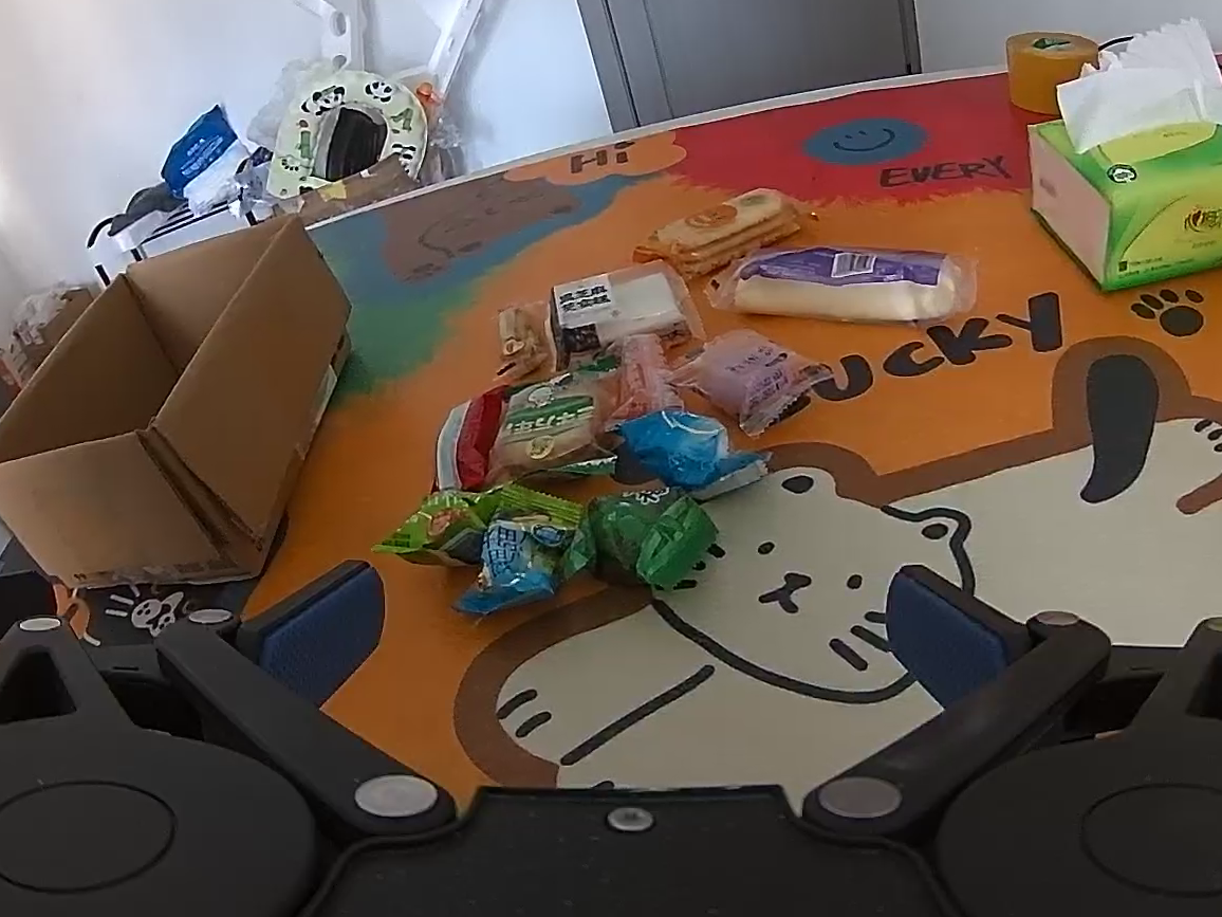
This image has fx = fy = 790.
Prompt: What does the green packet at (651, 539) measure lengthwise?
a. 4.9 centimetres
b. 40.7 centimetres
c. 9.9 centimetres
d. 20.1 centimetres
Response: a. 4.9 centimetres

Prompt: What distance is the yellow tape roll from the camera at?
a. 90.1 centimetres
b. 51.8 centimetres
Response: b. 51.8 centimetres

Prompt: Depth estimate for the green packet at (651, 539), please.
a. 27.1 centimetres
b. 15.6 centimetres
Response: a. 27.1 centimetres

